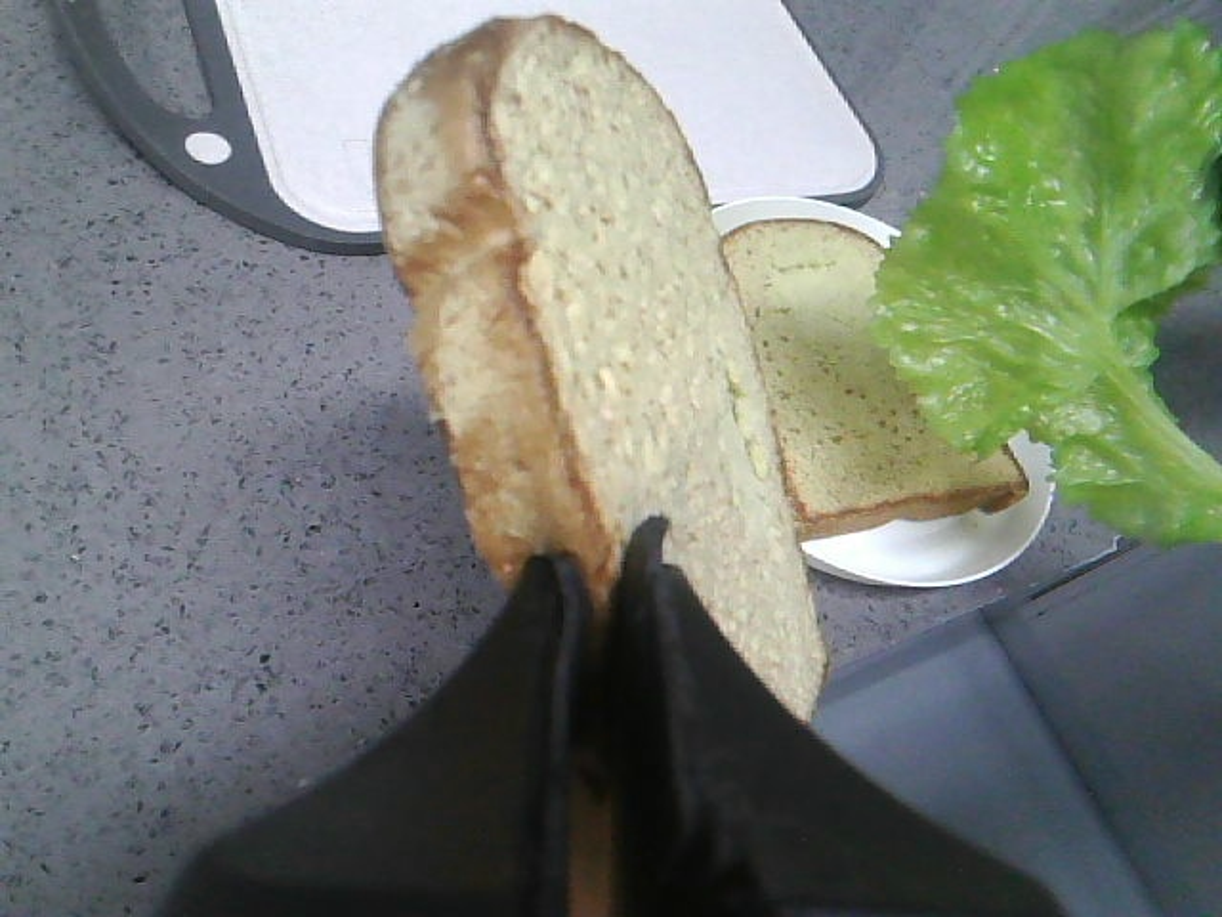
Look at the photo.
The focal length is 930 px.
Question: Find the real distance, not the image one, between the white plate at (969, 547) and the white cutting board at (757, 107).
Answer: 9.6 in

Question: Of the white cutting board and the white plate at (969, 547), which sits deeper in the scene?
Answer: The white cutting board

